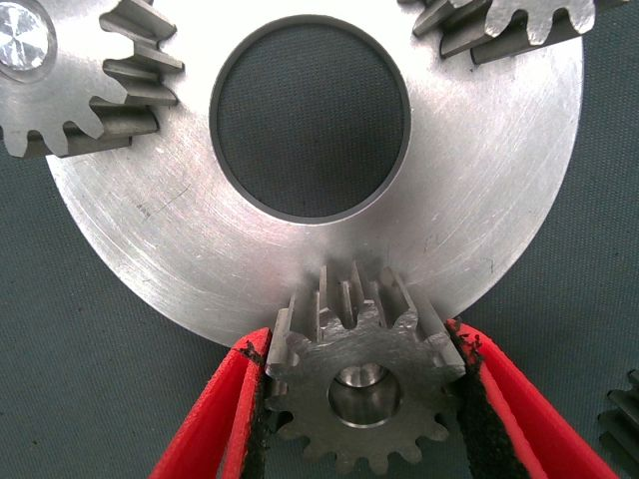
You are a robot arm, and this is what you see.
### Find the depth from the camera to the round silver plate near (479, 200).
0.104 meters.

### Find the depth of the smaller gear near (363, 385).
0.086 meters.

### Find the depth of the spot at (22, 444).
0.133 meters.

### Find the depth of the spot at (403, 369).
0.076 meters.

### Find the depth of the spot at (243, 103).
0.099 meters.

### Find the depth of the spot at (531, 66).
0.094 meters.

